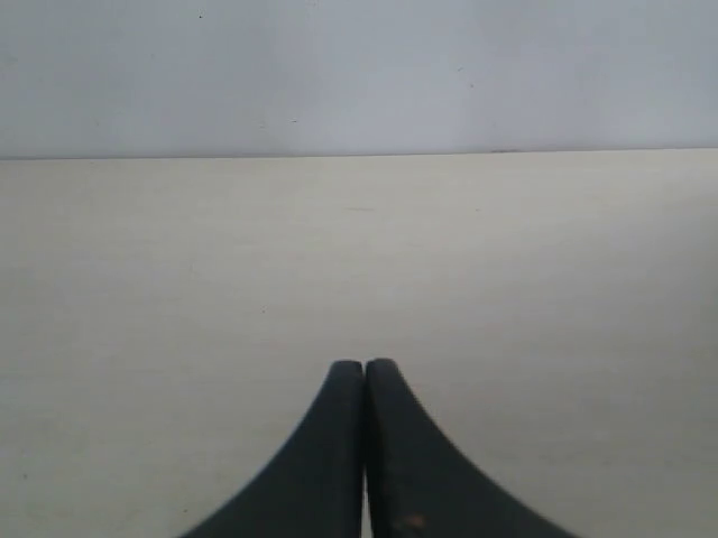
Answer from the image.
Estimate the distance from the camera to the surface at <212, 59>. Roughly is fine. Tell me briefly.

Approximately 491 mm.

I'm trying to tell which is farther from the camera, the surface at <257, 141> or the surface at <88, 368>. Answer in a sentence.

The surface at <257, 141> is more distant.

Please tell me the depth of the surface at <146, 333> as seen from the camera. Roughly is fine. Tell me briefly.

336 mm.

How far into the scene is the surface at <443, 39>, counting from the camera? Roughly is fine. Tell me briefly.

Around 476 mm.

Would the surface at <174, 194> be more than 1100 mm from the camera in this shot?

No.

How far would I have to move to get from the surface at <443, 39> to the surface at <212, 59> in a straight line? Roughly is fine. Answer in a sentence.

I get 203 mm.

